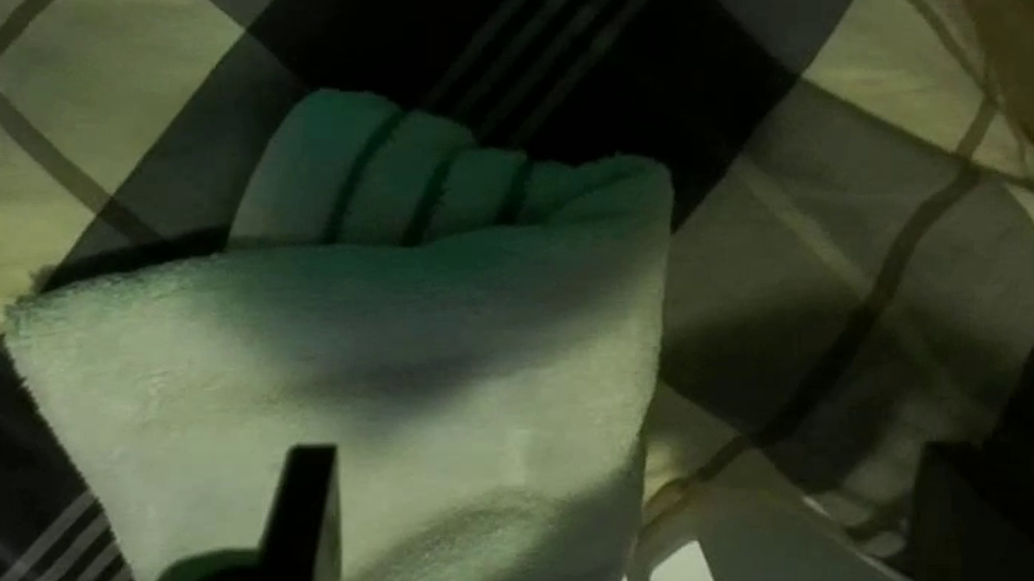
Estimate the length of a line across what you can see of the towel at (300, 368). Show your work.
True span ≈ 20.3 cm
Edges: (18, 304), (641, 447)
Span in the image = √((641 − 18)² + (447 − 304)²) = 639 px
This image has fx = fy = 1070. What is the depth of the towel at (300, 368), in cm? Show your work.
Distance = focal length × true span / span in the image = 1070 × 20.3 / 639 = 34.0 cm
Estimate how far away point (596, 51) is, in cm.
37.0
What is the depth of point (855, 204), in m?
0.398
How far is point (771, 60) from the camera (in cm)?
39.6
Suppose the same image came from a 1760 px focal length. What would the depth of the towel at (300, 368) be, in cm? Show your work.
Distance = focal length × true span / span in the image = 1760 × 20.3 / 639 = 55.9 cm
